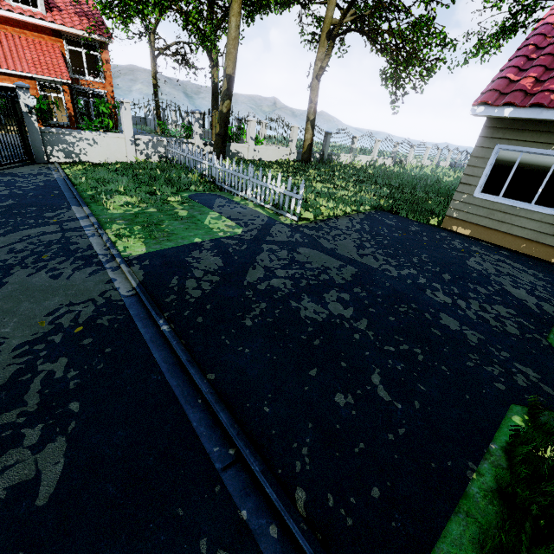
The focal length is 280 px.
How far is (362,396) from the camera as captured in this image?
288cm

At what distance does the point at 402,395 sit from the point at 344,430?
2.66 feet

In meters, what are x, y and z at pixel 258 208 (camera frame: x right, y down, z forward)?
(-0.57, -2.12, 8.53)

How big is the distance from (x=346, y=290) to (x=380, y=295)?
573 millimetres

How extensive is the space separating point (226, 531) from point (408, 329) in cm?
316

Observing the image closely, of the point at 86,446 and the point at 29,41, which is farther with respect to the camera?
the point at 29,41

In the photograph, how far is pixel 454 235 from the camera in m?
8.09

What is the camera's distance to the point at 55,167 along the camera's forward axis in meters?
10.5

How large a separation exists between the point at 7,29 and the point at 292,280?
26180 mm

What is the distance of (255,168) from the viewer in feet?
45.6

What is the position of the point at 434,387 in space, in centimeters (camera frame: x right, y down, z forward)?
(174, 122, 306)

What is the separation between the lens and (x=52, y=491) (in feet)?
6.31

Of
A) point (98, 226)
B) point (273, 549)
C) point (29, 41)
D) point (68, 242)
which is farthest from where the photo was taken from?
point (29, 41)

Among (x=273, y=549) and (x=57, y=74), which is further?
(x=57, y=74)

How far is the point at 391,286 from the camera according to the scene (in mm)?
4996

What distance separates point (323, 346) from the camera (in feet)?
11.3

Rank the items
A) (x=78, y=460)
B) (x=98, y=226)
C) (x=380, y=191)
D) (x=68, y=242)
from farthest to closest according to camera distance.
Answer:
(x=380, y=191)
(x=98, y=226)
(x=68, y=242)
(x=78, y=460)

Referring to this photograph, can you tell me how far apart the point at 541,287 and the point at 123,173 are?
13494mm

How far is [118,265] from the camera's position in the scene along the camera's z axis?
15.6ft

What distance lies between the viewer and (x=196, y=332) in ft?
11.4

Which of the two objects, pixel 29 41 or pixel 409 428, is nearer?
pixel 409 428

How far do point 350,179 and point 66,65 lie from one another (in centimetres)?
2167

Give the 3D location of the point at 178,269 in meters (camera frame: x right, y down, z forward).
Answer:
(-1.69, -0.13, 4.77)
